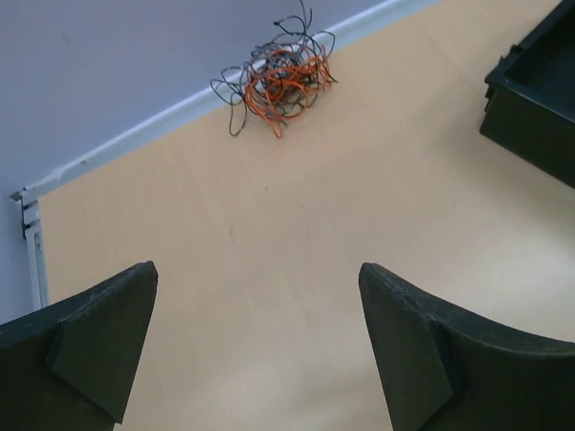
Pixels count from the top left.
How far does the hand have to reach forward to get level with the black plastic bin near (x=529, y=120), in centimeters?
About 17.0 centimeters
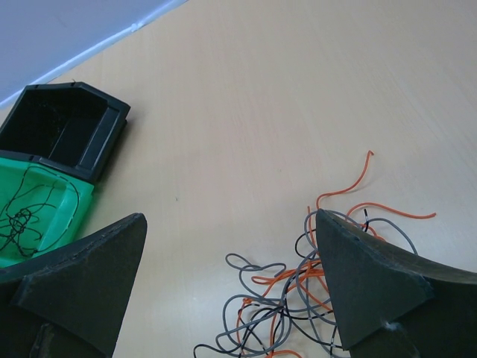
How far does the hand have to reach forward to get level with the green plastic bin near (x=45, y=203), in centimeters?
About 17.7 centimeters
